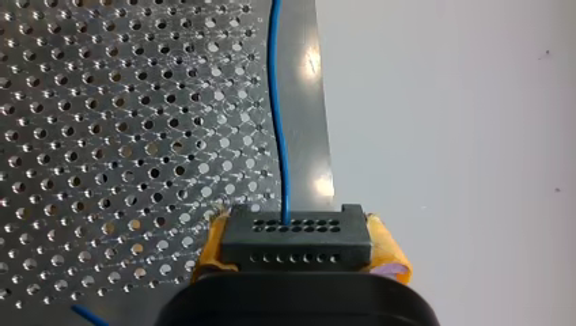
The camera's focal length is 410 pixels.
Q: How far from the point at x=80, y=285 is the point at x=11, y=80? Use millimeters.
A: 167 mm.
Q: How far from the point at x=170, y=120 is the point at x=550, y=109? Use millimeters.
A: 975 mm.
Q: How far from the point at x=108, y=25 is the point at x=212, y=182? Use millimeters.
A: 150 mm.
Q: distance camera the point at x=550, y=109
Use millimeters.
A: 983 mm.
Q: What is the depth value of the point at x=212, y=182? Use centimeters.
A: 34.5 cm.
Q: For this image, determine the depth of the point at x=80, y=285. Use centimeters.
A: 32.6 cm.
